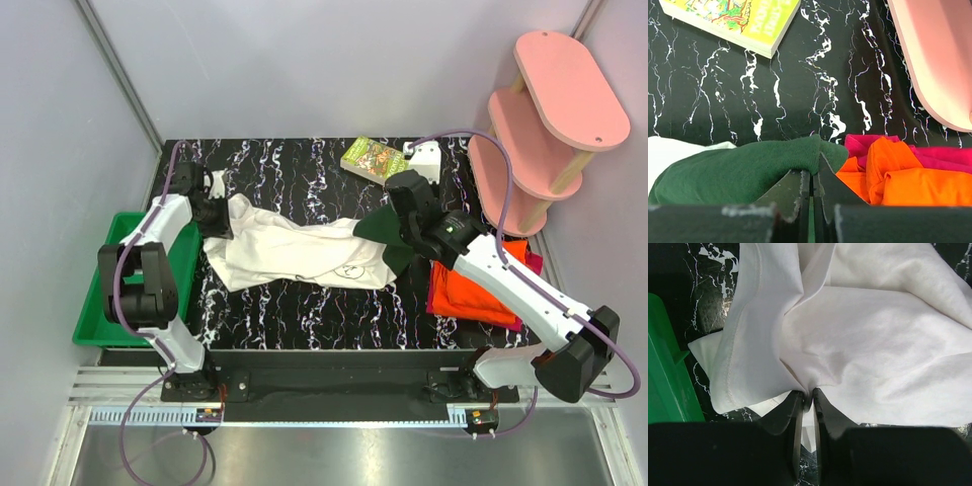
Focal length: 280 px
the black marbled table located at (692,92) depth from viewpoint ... 16.9 inches
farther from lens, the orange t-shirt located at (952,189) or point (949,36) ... Point (949,36)
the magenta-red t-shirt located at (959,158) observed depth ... 16.8 inches
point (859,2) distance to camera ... 21.1 inches
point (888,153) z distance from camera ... 14.0 inches
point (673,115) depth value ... 16.3 inches
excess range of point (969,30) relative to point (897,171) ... 8.6 inches
